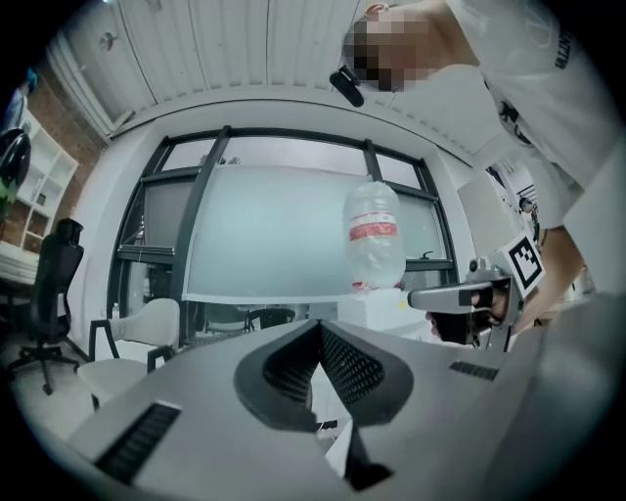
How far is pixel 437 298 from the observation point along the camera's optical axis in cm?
13.4

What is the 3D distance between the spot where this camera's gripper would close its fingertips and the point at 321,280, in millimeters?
978

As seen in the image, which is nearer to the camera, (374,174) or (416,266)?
(416,266)

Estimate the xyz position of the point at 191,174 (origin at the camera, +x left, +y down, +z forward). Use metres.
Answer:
(1.143, -0.690, 1.031)

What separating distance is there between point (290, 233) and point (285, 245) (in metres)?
0.10

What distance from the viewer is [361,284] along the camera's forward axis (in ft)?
1.73

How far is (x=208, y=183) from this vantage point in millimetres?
1093

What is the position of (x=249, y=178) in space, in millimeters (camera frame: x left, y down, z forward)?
(591, -639, 1188)

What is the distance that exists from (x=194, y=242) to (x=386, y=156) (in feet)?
7.53

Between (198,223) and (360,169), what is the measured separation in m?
1.65

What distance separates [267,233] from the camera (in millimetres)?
1090

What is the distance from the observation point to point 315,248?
3.682ft

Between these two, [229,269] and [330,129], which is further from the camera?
[330,129]

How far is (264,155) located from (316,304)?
1497 mm

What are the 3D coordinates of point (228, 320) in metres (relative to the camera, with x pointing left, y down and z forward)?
(0.668, 0.543, 0.971)

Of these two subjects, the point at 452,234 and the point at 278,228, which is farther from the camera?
the point at 452,234

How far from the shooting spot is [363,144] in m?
1.52

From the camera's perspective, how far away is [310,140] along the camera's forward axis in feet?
4.80

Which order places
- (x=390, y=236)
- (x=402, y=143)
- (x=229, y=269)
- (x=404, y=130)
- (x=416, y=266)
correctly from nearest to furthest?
(x=390, y=236) → (x=229, y=269) → (x=416, y=266) → (x=404, y=130) → (x=402, y=143)

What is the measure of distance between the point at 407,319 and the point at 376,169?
146.8cm

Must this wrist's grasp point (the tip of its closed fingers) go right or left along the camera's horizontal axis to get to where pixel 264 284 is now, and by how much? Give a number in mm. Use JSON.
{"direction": "left", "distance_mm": 371}

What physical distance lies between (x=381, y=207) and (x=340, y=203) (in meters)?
0.75

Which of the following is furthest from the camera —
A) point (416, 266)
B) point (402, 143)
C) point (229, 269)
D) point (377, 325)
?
point (402, 143)

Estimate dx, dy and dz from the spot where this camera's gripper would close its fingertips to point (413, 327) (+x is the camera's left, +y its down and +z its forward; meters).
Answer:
(-0.333, 0.219, 0.318)

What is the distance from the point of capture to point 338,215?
48.27 inches

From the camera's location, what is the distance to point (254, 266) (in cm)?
101.8

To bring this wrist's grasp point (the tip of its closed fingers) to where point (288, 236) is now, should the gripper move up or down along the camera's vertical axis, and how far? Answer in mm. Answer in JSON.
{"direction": "up", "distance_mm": 155}
